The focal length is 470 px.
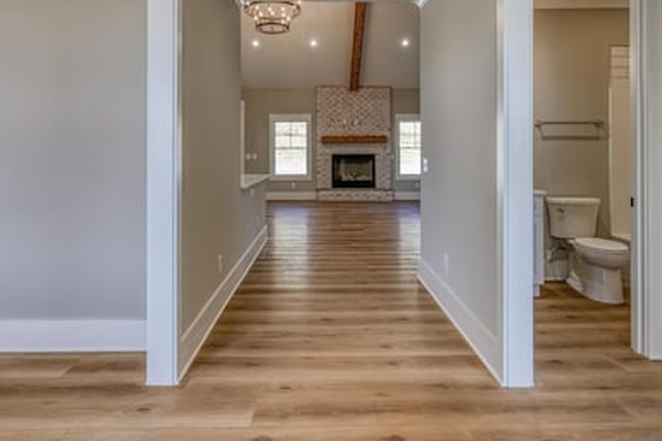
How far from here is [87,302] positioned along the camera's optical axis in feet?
9.04

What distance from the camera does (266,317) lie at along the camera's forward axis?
3328 millimetres

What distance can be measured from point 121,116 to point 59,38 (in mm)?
563

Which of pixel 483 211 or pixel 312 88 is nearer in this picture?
pixel 483 211

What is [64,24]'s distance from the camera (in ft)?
8.32

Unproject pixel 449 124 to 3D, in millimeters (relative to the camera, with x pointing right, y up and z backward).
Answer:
(821, 675, -3187)

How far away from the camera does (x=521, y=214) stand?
225 cm

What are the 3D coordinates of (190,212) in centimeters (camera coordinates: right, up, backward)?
(-77, 5, -258)

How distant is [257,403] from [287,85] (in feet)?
31.5

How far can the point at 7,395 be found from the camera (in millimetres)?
2277

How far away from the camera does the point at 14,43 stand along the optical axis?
8.33 feet

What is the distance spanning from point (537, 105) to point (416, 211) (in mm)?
5240

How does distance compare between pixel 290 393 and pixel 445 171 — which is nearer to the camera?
pixel 290 393

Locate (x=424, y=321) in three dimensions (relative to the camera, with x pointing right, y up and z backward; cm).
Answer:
(63, -66, -325)

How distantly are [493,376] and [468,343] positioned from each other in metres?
0.41

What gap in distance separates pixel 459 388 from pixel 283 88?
9694 mm

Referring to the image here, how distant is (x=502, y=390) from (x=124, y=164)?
232cm

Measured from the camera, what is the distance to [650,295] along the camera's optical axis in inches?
106

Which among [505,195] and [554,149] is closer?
[505,195]

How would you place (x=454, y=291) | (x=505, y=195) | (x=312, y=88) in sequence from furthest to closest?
(x=312, y=88) → (x=454, y=291) → (x=505, y=195)

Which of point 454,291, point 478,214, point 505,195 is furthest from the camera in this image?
point 454,291

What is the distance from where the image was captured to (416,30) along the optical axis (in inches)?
347

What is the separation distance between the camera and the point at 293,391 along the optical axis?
2.31m
